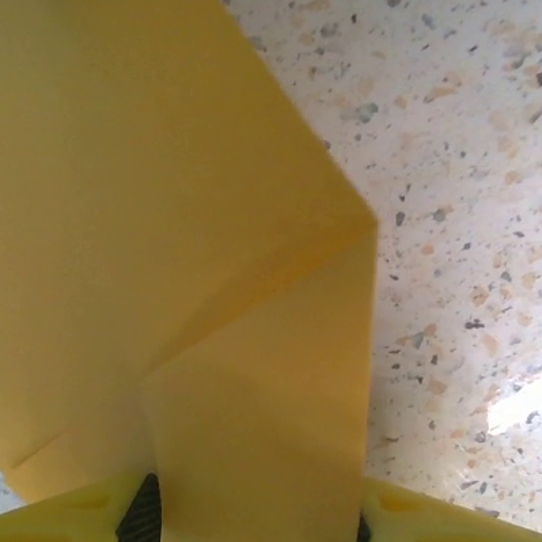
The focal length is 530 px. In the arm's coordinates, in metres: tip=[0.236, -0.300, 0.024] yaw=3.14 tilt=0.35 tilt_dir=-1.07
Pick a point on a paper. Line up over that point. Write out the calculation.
Paper: pixel (65, 185)
Spot straight below the gripper: (243, 501)
Gap right in the image ≈ -0.031 m
Gap up in the image ≈ 0.055 m
Image right, in the arm's axes = (cos(yaw), sin(yaw)) = (cos(3.14), sin(3.14)) = (-1.000, 0.002)
Image up, in the arm's axes = (-sin(yaw), cos(yaw)) = (-0.002, -1.000)
Move = gap right × image right + gap up × image up = -0.031 × (-1.000, 0.002) + 0.055 × (-0.002, -1.000) = (0.031, -0.055) m
Goal = tip + move = (0.236, -0.300) + (0.031, -0.055) = (0.267, -0.355) m
Distance to move = √(0.031² + (-0.055)²) = 0.063 m
Lined up to begin with (within 0.02 m)? 0.063 ≥ 0.02, so no
